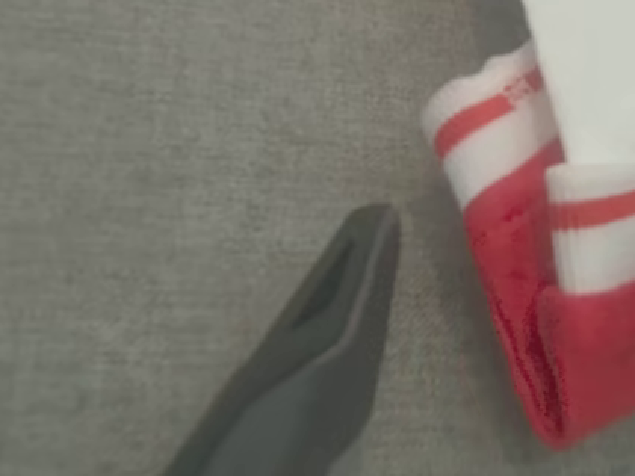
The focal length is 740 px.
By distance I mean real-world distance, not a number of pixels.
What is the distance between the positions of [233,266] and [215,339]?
0.44 inches

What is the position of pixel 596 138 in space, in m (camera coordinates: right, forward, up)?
(0.039, 0.103, 0.014)

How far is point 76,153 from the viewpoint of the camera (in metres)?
0.124

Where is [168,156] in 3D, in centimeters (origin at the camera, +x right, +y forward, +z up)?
(-2.2, 12.5, 1.3)

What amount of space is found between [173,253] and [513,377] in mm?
52

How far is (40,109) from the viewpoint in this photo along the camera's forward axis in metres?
0.127

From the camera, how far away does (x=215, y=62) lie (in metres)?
0.134

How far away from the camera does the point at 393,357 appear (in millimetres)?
114

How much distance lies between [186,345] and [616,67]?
0.245 ft

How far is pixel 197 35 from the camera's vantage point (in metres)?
0.137

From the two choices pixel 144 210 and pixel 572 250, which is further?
pixel 144 210

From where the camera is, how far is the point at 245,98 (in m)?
0.131

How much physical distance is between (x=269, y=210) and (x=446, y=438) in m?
0.044

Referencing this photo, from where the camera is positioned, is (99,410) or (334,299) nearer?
(334,299)

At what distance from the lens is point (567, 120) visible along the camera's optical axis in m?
0.103

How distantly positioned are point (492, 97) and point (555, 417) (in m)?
0.048

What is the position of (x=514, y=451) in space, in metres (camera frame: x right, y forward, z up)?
(0.028, 0.109, -0.032)

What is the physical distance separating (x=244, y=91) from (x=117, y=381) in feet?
0.163

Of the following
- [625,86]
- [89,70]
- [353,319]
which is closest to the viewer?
[353,319]

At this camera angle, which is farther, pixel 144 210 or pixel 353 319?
pixel 144 210

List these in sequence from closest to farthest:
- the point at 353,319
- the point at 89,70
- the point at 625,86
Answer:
the point at 353,319 < the point at 625,86 < the point at 89,70

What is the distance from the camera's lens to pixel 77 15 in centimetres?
13.6

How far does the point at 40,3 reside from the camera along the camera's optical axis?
13.7 cm
